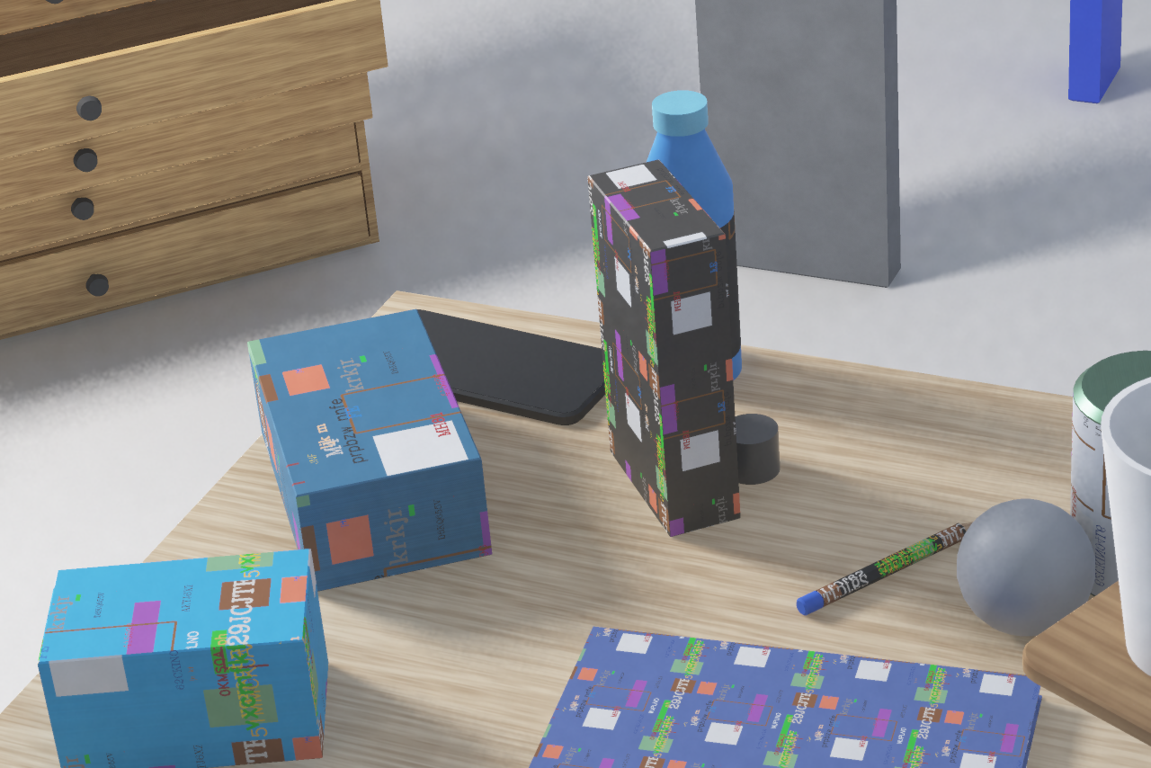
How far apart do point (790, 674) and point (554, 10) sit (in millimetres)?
2833

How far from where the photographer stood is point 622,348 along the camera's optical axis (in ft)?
4.69

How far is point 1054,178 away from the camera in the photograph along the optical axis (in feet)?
11.44

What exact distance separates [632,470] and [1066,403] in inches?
9.71

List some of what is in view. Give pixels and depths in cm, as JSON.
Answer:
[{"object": "phone", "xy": [516, 369], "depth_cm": 157.2}, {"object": "cylinder", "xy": [757, 449], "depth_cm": 145.7}]

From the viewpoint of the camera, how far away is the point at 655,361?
138.0 centimetres

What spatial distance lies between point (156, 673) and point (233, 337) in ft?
6.74

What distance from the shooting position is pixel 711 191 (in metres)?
1.49

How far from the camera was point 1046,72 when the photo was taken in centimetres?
374.9

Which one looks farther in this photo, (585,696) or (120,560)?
(120,560)

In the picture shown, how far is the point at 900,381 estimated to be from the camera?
1545mm

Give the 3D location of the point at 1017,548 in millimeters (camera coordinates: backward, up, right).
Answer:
(-1300, -78, 210)

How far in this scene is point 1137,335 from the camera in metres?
3.15

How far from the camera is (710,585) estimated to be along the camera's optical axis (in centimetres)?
139.3

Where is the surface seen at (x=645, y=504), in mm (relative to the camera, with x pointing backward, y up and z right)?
(-1460, -64, 37)

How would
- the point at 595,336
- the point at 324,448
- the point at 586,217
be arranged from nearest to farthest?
the point at 324,448 → the point at 595,336 → the point at 586,217

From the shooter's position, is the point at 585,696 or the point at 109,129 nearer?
the point at 585,696

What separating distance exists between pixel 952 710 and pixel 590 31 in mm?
2786
